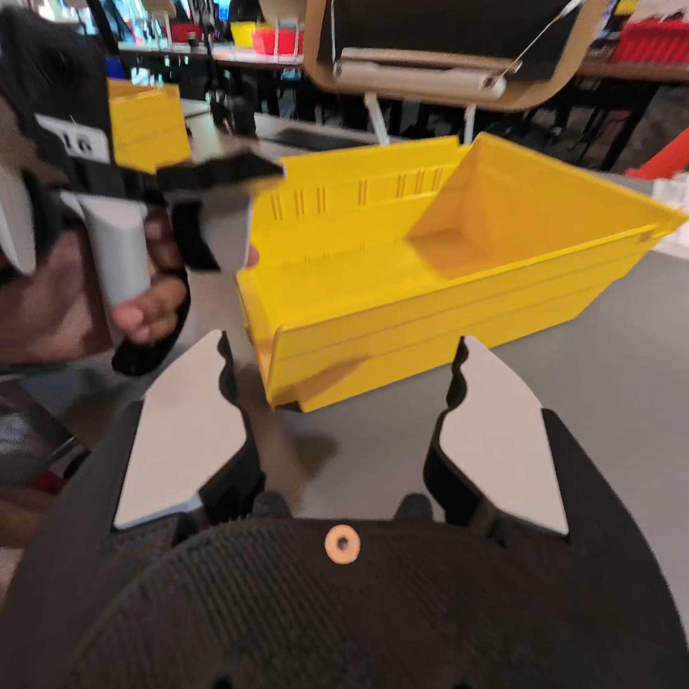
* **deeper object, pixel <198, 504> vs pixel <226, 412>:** pixel <226, 412>
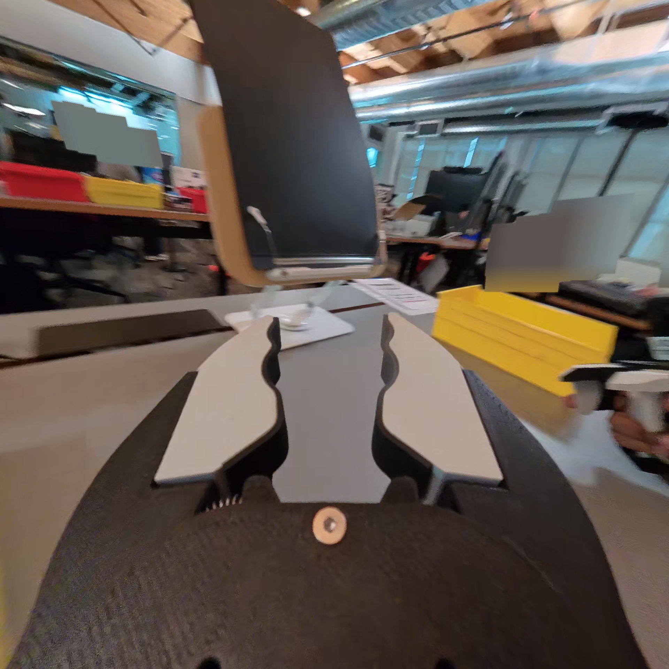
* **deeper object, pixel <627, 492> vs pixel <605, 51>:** pixel <605, 51>
